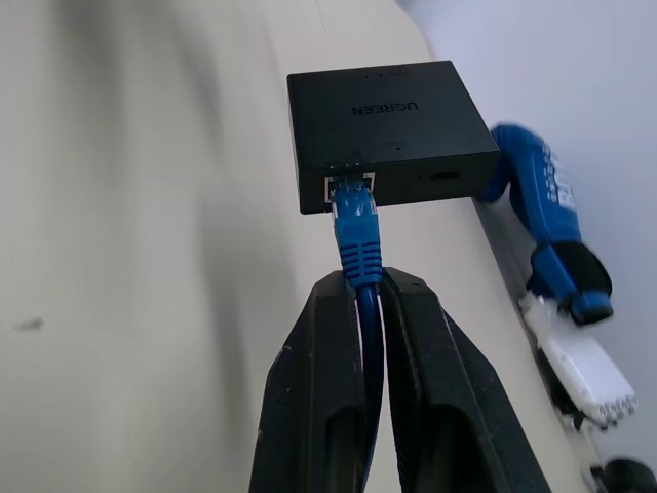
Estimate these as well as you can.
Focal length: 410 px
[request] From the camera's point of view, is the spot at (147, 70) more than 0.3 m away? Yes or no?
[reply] No.
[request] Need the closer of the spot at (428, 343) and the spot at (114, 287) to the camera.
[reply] The nearer to the camera, of the spot at (428, 343) and the spot at (114, 287), is the spot at (428, 343).
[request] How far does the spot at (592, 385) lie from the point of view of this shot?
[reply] The estimated depth of the spot at (592, 385) from the camera is 0.399 m.
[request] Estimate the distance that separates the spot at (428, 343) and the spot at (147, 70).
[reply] As the crow flies, the spot at (428, 343) to the spot at (147, 70) is 0.210 m.
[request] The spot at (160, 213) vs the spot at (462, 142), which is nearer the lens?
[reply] When the spot at (160, 213) and the spot at (462, 142) are compared by distance to the camera, the closer is the spot at (462, 142).
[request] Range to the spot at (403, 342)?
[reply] Measured from the camera, the spot at (403, 342) is 0.069 m away.
